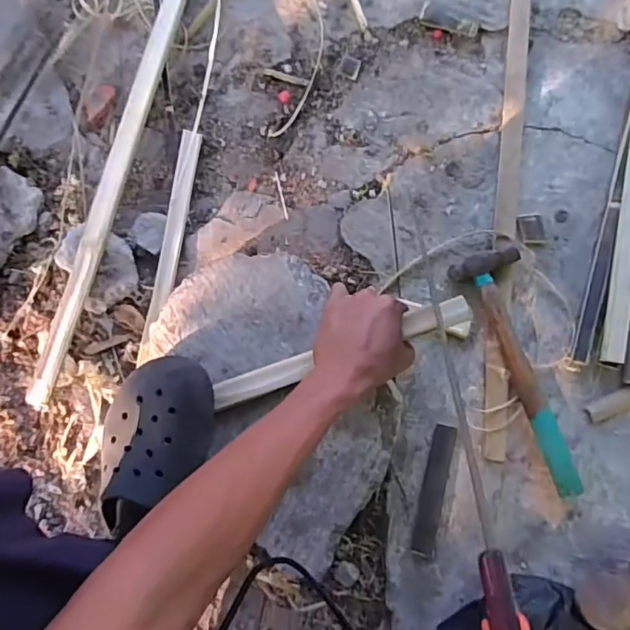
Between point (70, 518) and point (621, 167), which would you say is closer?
point (621, 167)

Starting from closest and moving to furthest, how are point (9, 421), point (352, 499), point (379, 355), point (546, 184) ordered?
point (379, 355)
point (352, 499)
point (546, 184)
point (9, 421)

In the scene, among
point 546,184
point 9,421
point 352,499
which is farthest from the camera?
point 9,421

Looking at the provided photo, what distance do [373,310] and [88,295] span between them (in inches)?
14.25

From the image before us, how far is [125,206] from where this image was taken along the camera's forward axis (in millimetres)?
722

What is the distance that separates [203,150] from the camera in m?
0.718

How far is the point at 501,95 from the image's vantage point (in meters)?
0.669

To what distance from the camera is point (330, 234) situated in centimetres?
68.1

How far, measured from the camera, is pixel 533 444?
61.1 cm

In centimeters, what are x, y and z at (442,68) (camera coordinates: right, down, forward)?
(16.5, -32.0, 70.0)

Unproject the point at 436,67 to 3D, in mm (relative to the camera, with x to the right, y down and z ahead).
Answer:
(158, -321, 701)

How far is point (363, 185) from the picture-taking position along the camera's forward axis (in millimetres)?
681

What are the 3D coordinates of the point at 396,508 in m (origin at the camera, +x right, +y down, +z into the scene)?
(0.093, 0.223, 0.622)

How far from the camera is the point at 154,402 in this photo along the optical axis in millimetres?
577

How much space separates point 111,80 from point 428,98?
43.4cm

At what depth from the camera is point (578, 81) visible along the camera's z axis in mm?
669

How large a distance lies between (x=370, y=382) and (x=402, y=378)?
0.126 metres

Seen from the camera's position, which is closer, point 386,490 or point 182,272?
point 386,490

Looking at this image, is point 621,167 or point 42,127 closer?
point 621,167

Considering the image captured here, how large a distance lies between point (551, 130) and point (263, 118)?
36.5 cm

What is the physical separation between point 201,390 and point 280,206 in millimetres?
257

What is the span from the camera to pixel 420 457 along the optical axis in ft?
2.050

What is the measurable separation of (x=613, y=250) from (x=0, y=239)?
757mm
